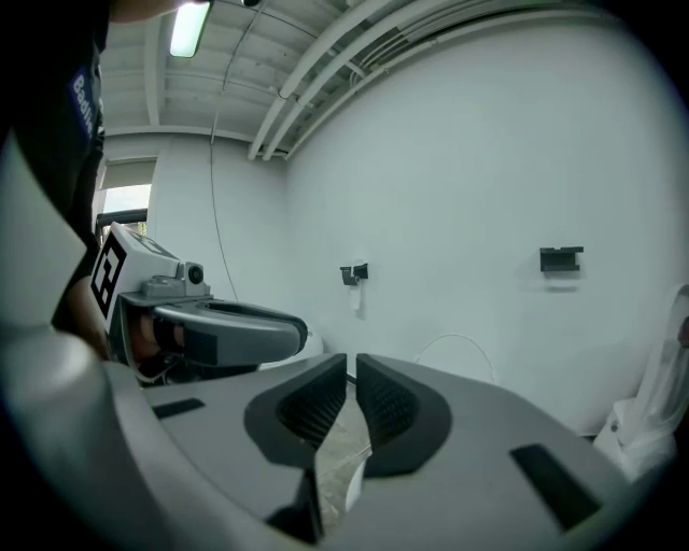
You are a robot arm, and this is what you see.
**Question:** Tell me how far it is between the surface at 346,339 and the surface at 483,283. Answer in m.
**Answer:** 1.14 m

**Question:** Tell me how far it is between the surface at 210,191 and the surface at 211,251. Answer in m.
**Answer:** 0.68 m

**Question:** Tell me how far it is between the surface at 371,216 and the surface at 280,146. Answer in m.
**Answer:** 1.74 m

**Question:** Depth order question: does the surface at 346,339 come after the surface at 280,146 going away from the camera? (Y/N)
**Answer:** N

